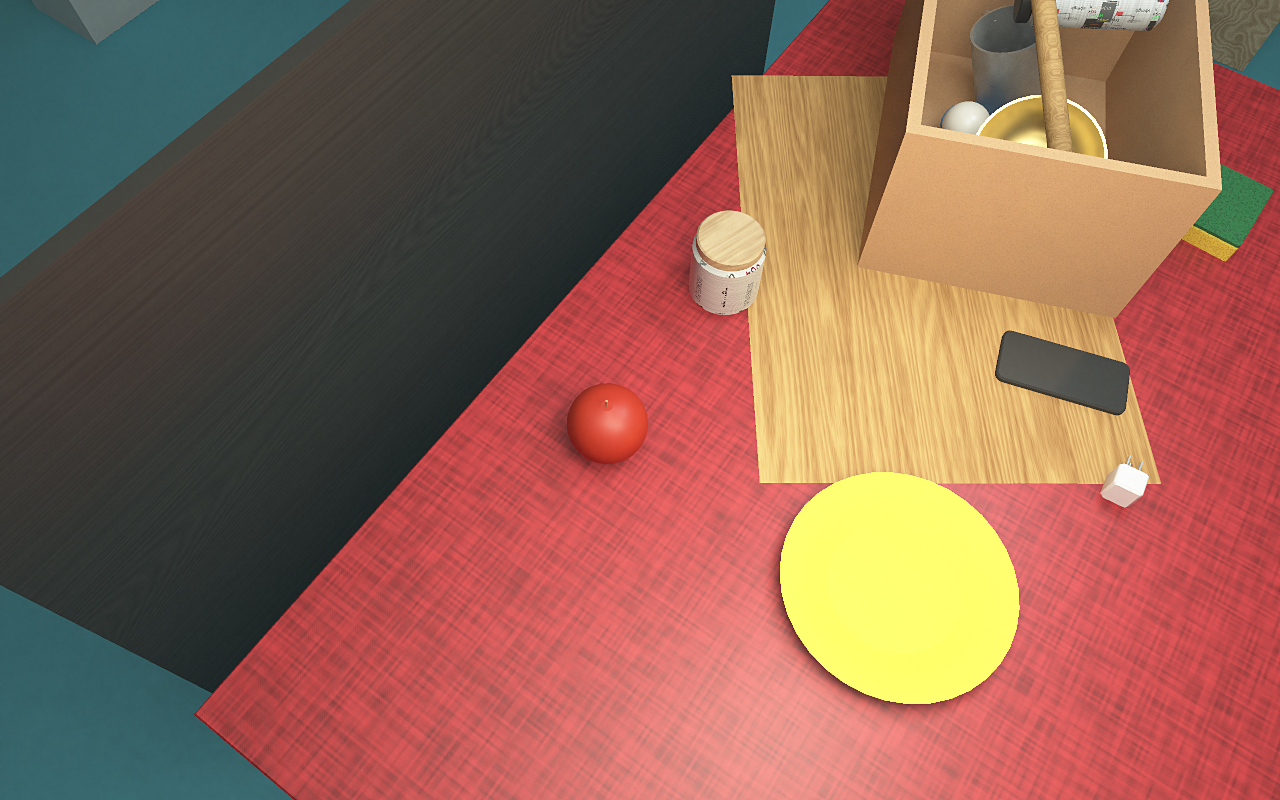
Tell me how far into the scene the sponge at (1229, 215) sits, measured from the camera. Around 111 cm
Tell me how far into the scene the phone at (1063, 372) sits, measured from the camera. Around 103 cm
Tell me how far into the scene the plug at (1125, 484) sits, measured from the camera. Around 94 cm
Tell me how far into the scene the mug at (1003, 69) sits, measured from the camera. Around 112 cm
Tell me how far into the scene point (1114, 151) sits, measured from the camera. Around 116 cm
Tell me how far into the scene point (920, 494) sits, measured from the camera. Around 95 cm
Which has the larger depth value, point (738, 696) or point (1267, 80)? Point (1267, 80)
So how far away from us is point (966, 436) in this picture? Around 100 cm
